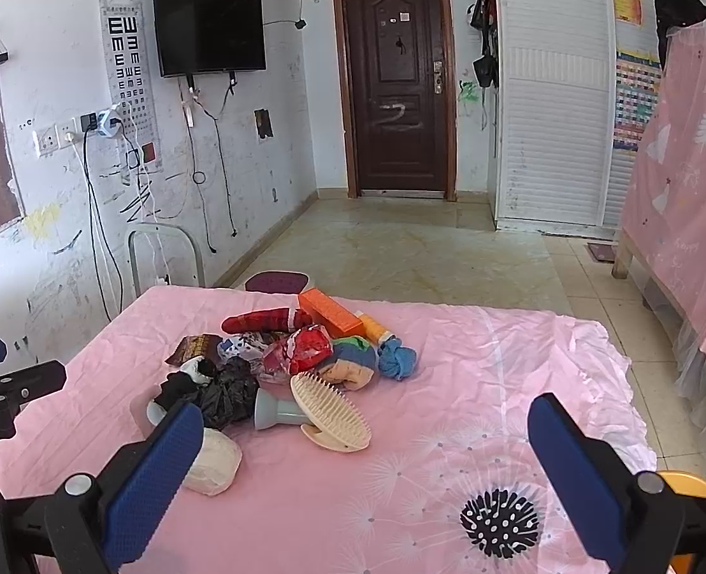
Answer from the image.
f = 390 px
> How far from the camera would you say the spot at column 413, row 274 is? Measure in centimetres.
205.8 cm.
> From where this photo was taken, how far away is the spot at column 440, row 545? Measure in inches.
7.4 in.
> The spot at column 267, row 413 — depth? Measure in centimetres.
28.3 cm.
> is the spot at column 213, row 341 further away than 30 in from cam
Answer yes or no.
No.
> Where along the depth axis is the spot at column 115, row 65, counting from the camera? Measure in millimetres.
1072 mm.
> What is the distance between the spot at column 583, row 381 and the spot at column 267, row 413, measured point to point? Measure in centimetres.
27.1 cm.
